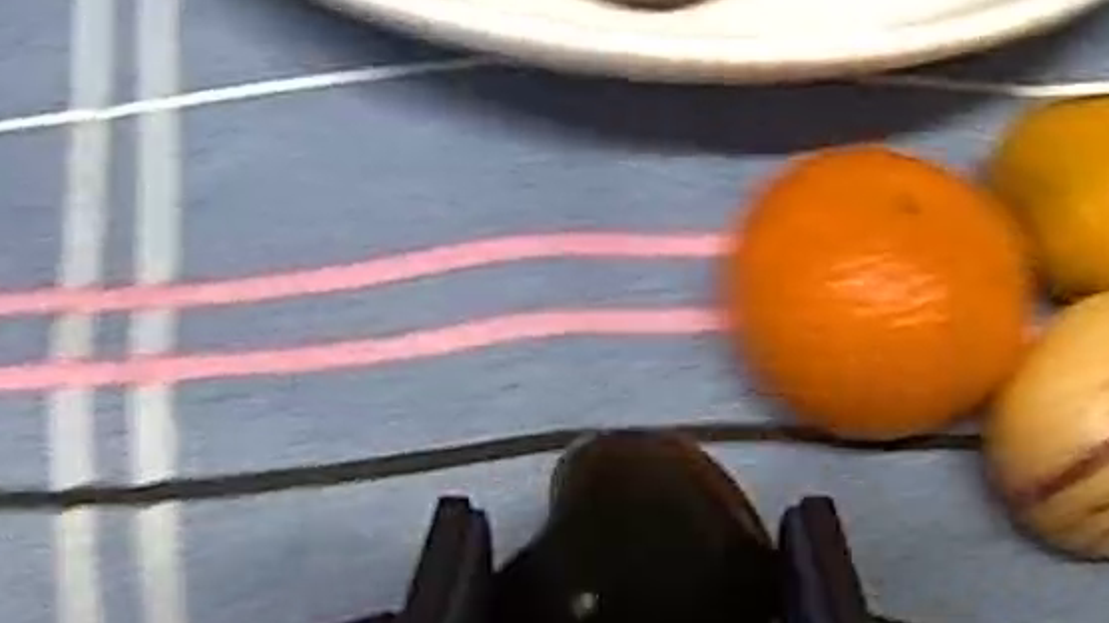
Dragging the mouse pointer from the orange @ (x=876, y=294) to the dark fruit @ (x=629, y=574) in this image, which way would it move, left or right? Answer: left
If this photo were rotated a full 360 degrees, would the orange @ (x=876, y=294) end up to the left or right of the dark fruit @ (x=629, y=574)? Answer: right
To make 'the orange @ (x=876, y=294) is ___ the camera than the dark fruit @ (x=629, y=574)' false, which would you put in the blank, farther from or closer to? Answer: closer to
If the gripper always grabs whichever remaining object is closest to the camera, would it grab the dark fruit @ (x=629, y=574) later than the orange @ (x=876, y=294)? Answer: no
